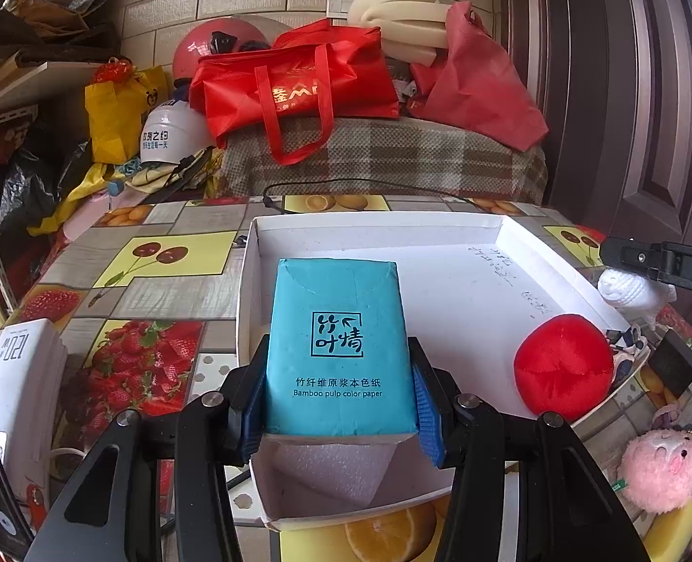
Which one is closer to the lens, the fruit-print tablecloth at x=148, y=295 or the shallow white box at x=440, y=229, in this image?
fruit-print tablecloth
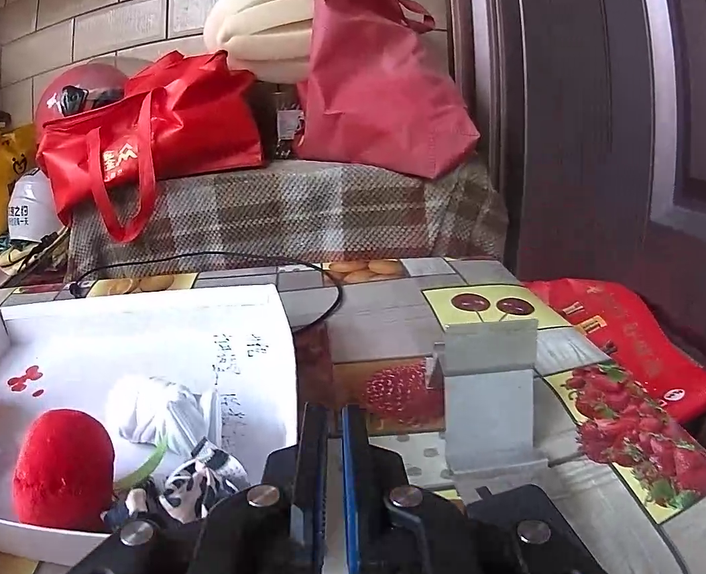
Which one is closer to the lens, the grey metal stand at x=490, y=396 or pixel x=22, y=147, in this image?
grey metal stand at x=490, y=396
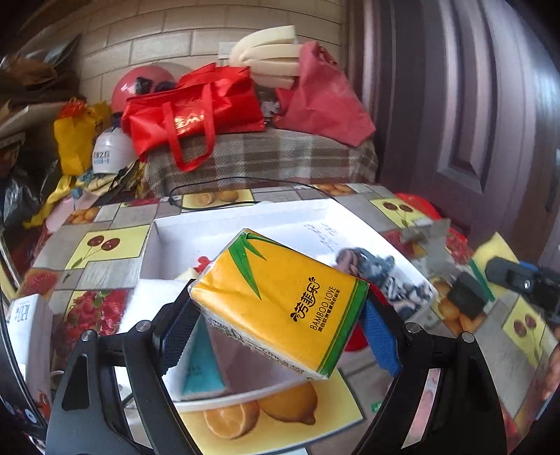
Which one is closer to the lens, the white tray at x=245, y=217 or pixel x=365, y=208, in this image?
white tray at x=245, y=217
